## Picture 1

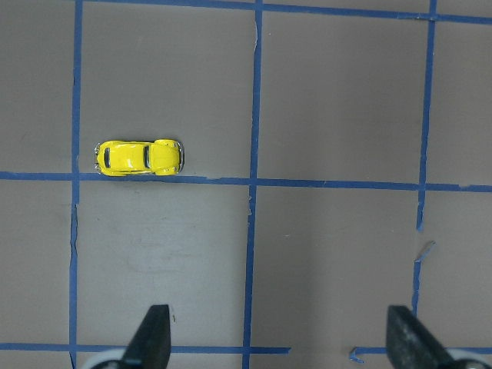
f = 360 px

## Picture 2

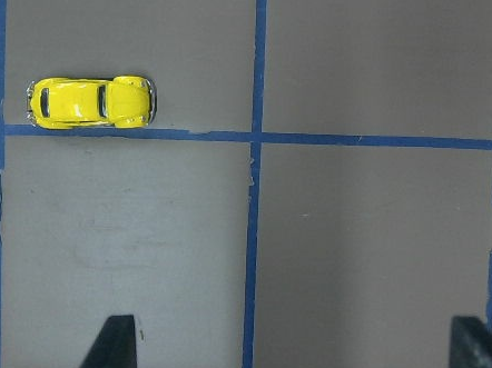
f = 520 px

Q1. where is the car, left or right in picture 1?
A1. left

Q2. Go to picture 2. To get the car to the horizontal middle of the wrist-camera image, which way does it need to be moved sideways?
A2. right

